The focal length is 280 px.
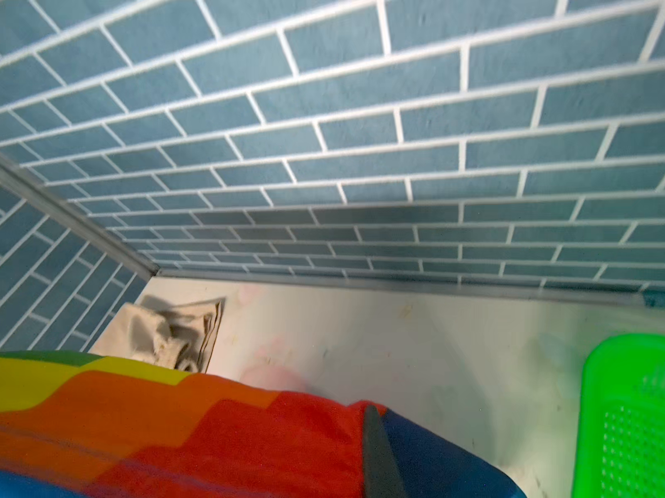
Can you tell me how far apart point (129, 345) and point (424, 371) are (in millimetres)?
557

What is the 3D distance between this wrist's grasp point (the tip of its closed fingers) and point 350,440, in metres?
0.017

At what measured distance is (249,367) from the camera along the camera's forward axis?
0.514 metres

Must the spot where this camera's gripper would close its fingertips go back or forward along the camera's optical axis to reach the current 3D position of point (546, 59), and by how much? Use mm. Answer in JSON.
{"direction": "forward", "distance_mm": 116}

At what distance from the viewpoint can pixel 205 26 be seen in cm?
27.6

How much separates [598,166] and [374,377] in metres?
0.368

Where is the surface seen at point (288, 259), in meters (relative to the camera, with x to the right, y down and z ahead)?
(-0.086, 0.022, 0.580)

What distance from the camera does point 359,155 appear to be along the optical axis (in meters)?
0.334

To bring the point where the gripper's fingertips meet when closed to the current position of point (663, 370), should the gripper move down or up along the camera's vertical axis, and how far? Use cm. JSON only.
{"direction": "down", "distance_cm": 6.7}

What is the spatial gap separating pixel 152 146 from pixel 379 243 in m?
0.357

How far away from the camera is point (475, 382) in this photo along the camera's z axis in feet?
1.214

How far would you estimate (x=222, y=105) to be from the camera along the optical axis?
1.110ft

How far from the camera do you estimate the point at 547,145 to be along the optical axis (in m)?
0.256

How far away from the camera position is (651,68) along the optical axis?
0.190 metres

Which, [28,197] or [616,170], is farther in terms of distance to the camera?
[28,197]

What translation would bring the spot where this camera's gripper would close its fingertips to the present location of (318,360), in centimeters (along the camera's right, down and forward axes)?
(-2.9, 12.4, 38.0)

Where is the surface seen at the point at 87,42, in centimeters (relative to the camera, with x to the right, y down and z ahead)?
(-25.6, -20.3, 32.9)

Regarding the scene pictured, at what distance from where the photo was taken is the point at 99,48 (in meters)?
0.329

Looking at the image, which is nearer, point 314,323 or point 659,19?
point 659,19

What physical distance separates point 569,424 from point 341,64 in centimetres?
45.9

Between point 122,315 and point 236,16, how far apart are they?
0.622 m

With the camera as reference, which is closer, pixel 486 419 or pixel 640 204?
pixel 640 204

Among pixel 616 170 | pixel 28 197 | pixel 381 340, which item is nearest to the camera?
pixel 616 170

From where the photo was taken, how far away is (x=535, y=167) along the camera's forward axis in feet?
0.909

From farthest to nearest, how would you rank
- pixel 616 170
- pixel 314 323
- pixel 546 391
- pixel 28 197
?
pixel 28 197
pixel 314 323
pixel 546 391
pixel 616 170

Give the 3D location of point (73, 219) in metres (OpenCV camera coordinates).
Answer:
(-0.547, -0.057, 0.654)

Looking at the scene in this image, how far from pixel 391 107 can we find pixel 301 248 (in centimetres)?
31.3
